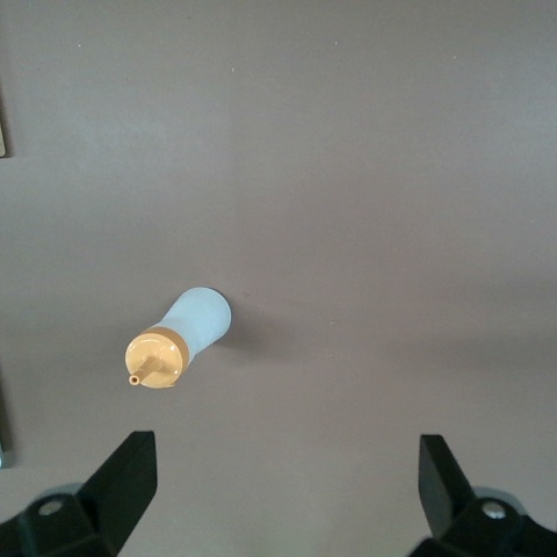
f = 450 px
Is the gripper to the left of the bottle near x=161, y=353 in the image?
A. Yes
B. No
B
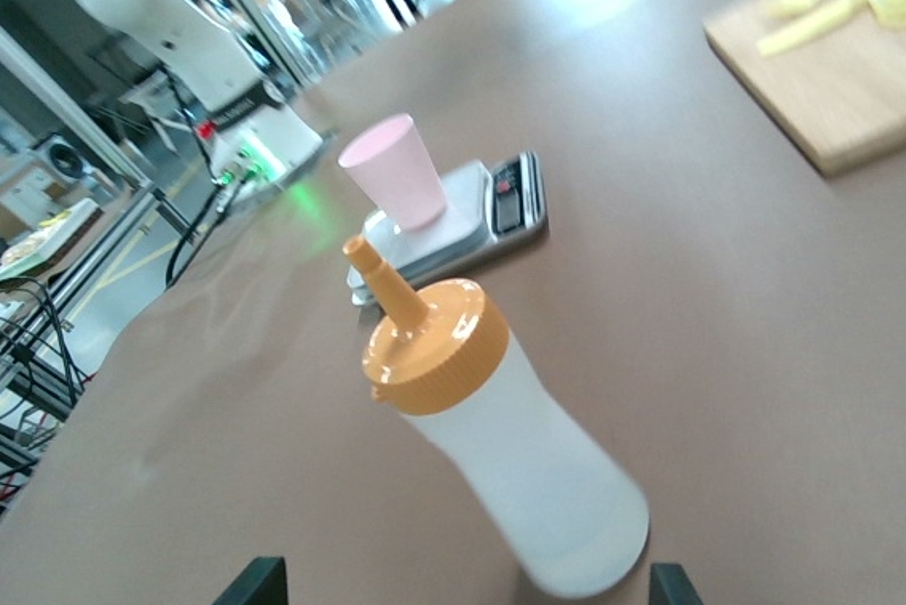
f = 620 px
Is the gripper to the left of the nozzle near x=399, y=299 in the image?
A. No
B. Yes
A
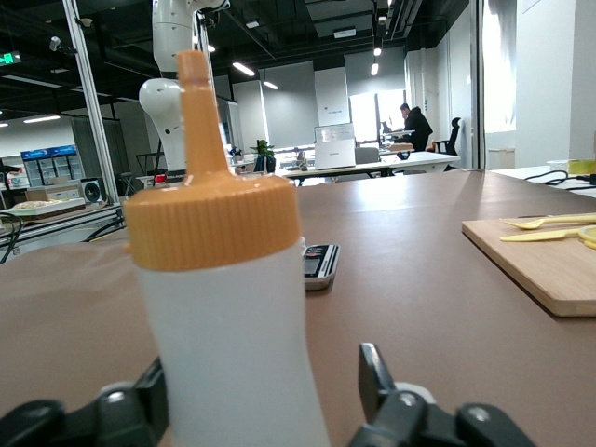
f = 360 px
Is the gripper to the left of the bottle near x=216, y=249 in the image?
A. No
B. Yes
A
